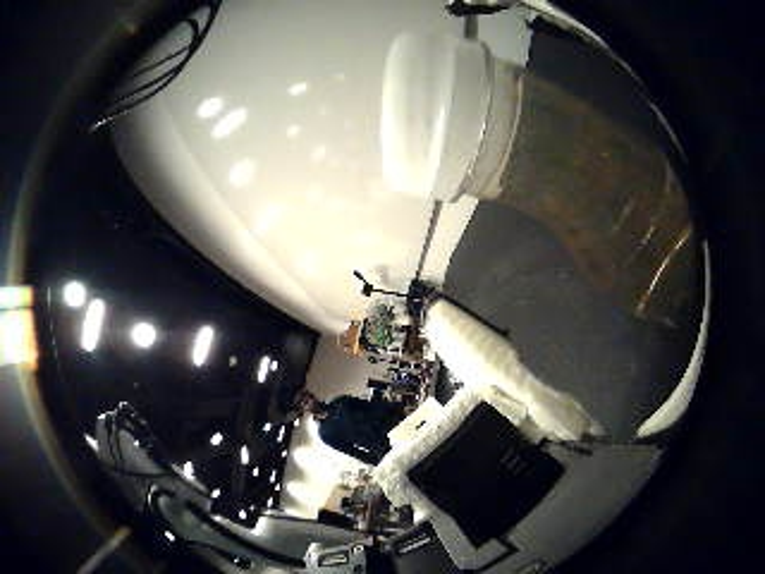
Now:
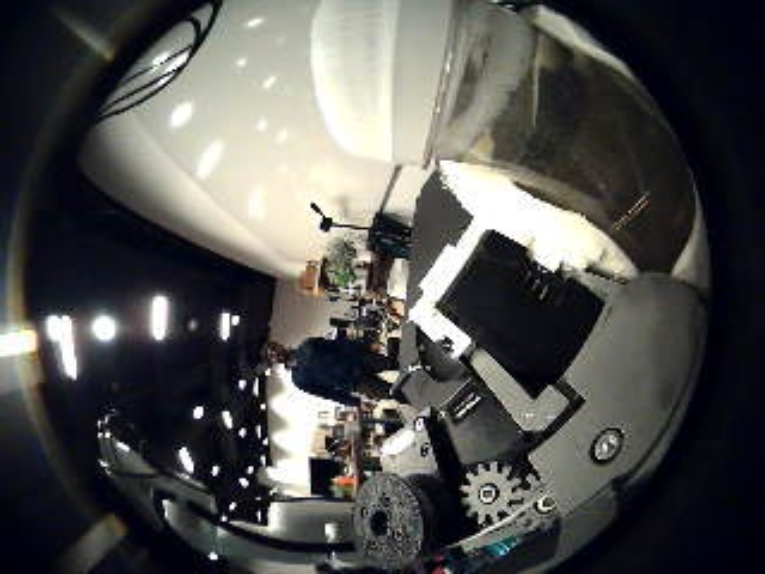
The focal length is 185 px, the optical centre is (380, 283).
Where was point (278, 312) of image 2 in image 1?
[317, 365]
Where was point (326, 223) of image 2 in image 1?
[367, 289]
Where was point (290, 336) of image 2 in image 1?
[326, 390]
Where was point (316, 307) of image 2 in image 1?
[355, 366]
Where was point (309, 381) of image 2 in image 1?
[335, 436]
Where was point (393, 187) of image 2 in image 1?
[425, 258]
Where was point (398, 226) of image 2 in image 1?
[431, 290]
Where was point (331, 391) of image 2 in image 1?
[355, 448]
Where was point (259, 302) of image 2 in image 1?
[299, 353]
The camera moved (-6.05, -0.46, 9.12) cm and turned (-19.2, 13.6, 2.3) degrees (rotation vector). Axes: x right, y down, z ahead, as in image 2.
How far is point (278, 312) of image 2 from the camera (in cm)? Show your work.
Same point in image 1: (317, 365)
Lens distortion: too large to triangulate
Estimated depth ≈ 581.8 cm
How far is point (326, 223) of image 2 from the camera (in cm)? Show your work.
Same point in image 1: (367, 289)
Lens distortion: small
Without the rotation = (367, 289) rotated by (19.2, -13.6, -2.3) degrees = (318, 225)
Parallax in x = 318 − 326 = -8 px, too small to triangulate
Estimated depth ≈ 113.1 cm
